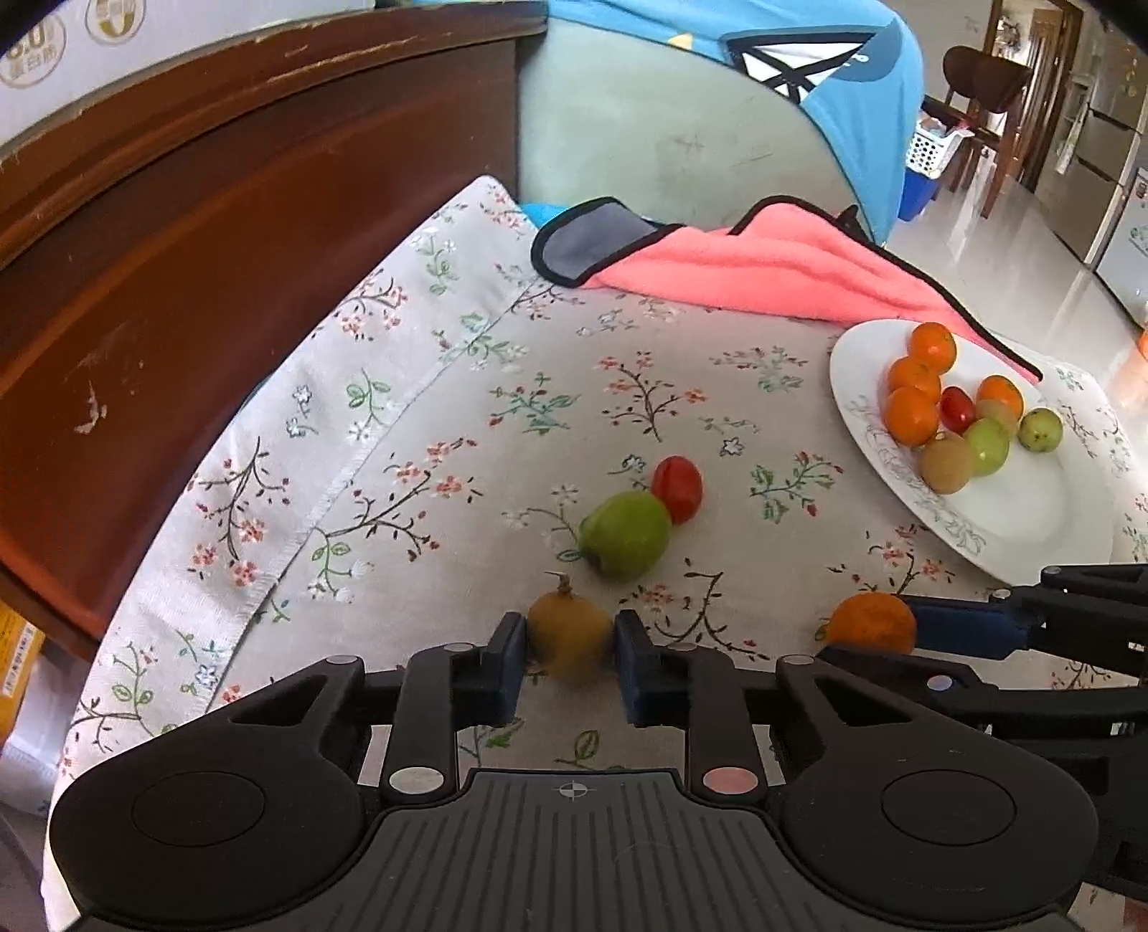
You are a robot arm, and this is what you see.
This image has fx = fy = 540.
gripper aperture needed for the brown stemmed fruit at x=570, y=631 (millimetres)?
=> About 27 millimetres
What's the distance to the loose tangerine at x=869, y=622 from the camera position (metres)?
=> About 0.150 metres
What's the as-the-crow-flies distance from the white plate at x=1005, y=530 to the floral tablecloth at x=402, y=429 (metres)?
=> About 0.298 metres
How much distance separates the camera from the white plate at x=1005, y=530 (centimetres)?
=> About 20.4 centimetres
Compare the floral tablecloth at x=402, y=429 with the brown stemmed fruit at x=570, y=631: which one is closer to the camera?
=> The brown stemmed fruit
